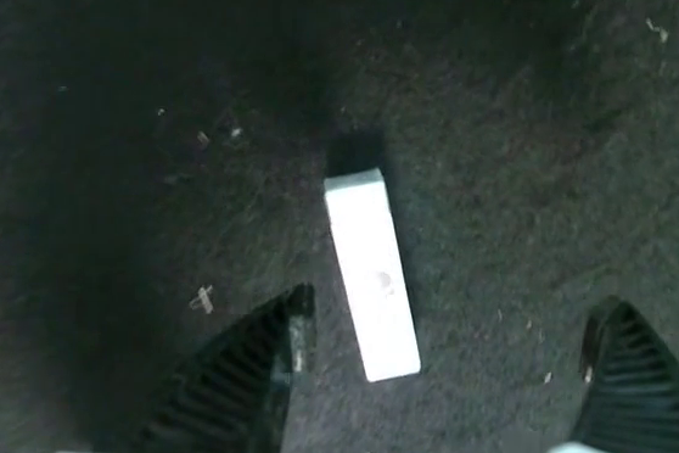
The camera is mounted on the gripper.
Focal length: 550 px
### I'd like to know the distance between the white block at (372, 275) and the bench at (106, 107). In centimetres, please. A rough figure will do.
My estimate is 9 centimetres.

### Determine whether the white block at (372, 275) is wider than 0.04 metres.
no

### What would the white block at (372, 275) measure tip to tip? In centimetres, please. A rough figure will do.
It comes to about 7 centimetres.

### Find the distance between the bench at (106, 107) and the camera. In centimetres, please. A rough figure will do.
16 centimetres, roughly.

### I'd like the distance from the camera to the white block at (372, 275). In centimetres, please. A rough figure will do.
The white block at (372, 275) sits about 17 centimetres away.

